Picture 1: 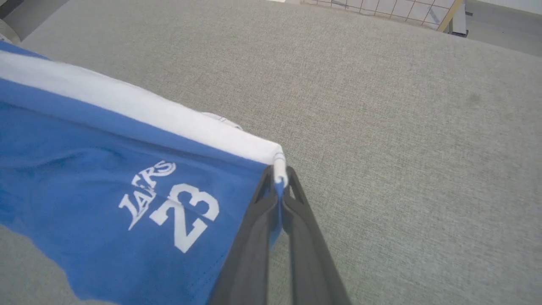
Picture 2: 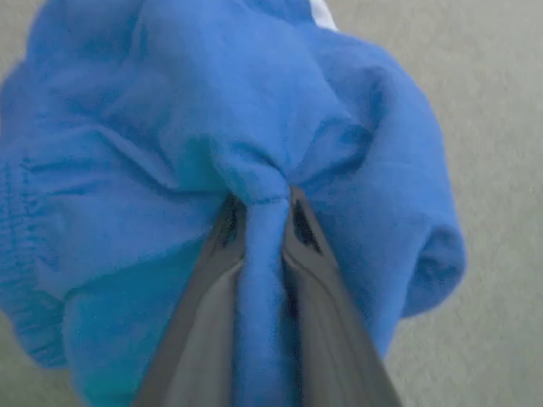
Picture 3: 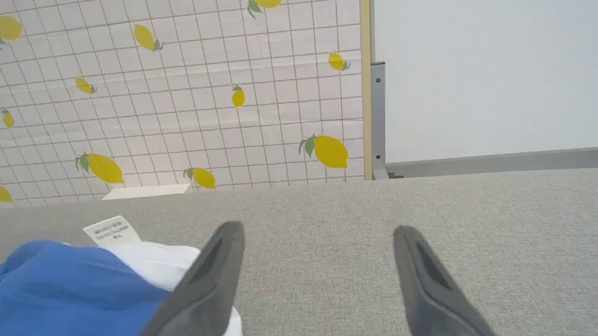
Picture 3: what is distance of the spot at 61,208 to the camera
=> The spot at 61,208 sits about 45.4cm away.
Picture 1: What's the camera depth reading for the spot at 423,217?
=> About 14.3cm from the camera.
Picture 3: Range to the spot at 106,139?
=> 96.2cm from the camera.
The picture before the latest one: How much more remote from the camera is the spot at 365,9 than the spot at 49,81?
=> Around 16.3cm deeper.
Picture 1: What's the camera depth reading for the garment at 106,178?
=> Roughly 14.5cm.
